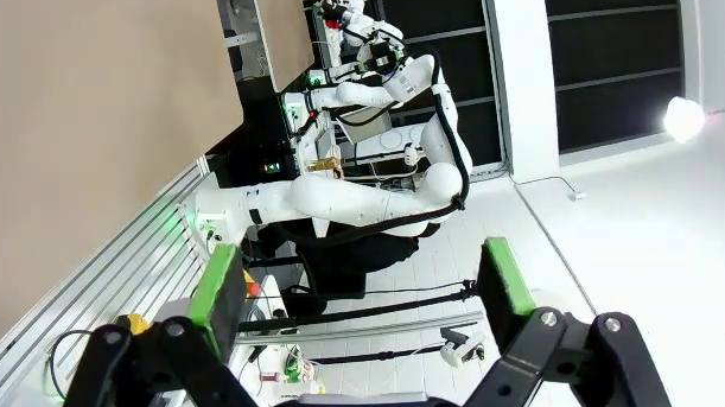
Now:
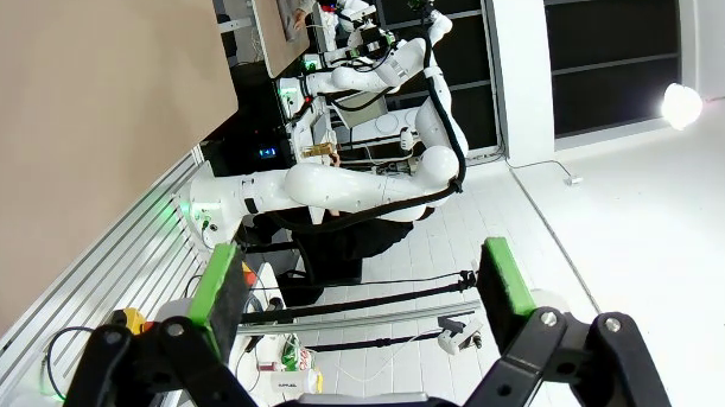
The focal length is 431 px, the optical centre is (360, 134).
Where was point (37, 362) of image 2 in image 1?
[40, 363]
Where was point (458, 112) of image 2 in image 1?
[463, 128]
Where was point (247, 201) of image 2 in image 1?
[252, 211]
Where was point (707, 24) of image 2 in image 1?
[710, 37]
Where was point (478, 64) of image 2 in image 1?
[482, 80]
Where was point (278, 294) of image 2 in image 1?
[281, 306]
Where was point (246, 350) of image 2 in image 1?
[249, 360]
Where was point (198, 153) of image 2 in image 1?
[204, 165]
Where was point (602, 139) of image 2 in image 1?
[606, 154]
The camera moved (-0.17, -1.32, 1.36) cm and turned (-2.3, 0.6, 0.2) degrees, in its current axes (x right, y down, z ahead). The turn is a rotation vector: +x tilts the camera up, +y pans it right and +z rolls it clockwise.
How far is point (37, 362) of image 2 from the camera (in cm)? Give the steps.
Same point in image 1: (40, 363)
Lens distortion: too large to triangulate
Depth ≈ 46.0 cm
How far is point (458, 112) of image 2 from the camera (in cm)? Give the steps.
Same point in image 1: (463, 128)
Lens distortion: small
With the camera's turn undone = (463, 128) rotated by (2.3, -0.6, -0.2) degrees = (458, 110)
Shift in y = 110 - 112 = -2 px, too small to triangulate
Depth ≈ 516.2 cm
